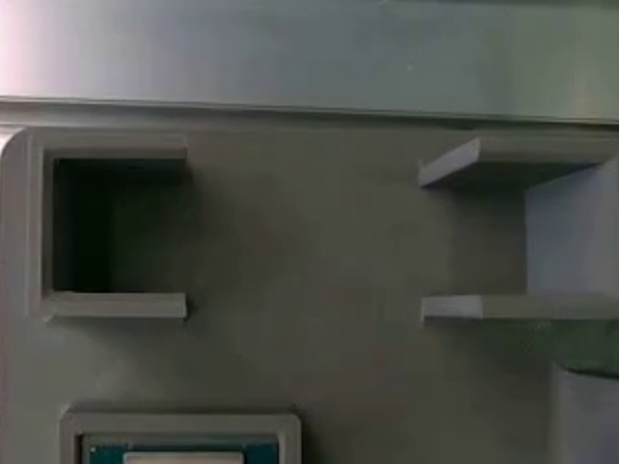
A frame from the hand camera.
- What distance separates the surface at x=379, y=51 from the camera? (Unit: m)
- 0.221 m
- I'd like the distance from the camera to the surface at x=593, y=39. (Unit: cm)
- 23.1 cm
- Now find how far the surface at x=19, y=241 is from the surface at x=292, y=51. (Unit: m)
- 0.087 m
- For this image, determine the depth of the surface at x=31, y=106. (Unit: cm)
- 20.6 cm
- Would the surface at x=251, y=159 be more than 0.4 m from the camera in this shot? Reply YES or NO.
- NO
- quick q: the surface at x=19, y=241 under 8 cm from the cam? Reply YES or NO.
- NO
